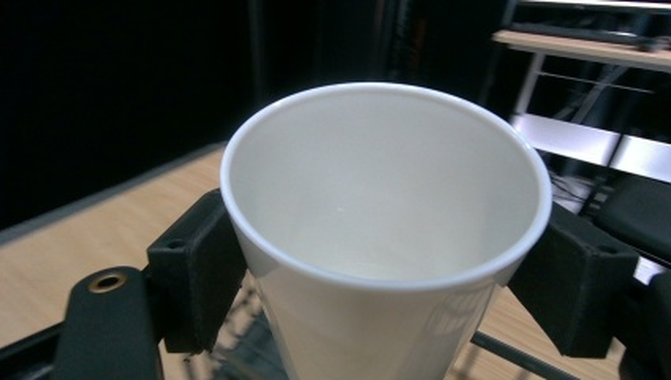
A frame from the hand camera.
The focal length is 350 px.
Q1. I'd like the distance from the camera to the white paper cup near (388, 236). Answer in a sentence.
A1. The white paper cup near (388, 236) has a depth from the camera of 4.9 inches.

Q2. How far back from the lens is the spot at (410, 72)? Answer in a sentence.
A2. Judging by eye, the spot at (410, 72) is 69.4 inches from the camera.

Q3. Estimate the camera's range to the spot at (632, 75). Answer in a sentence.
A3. Along the camera's viewing axis, the spot at (632, 75) is 56.5 inches out.

